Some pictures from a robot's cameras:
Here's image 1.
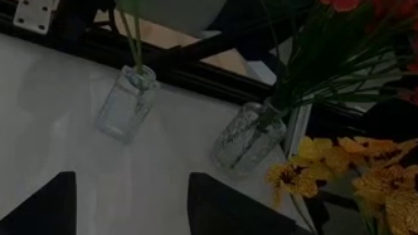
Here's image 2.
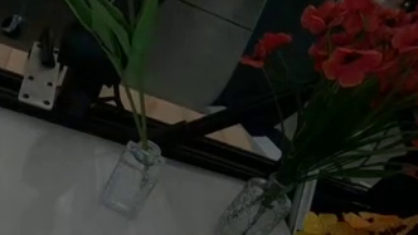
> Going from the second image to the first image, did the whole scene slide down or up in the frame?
up
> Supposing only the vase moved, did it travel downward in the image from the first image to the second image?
yes
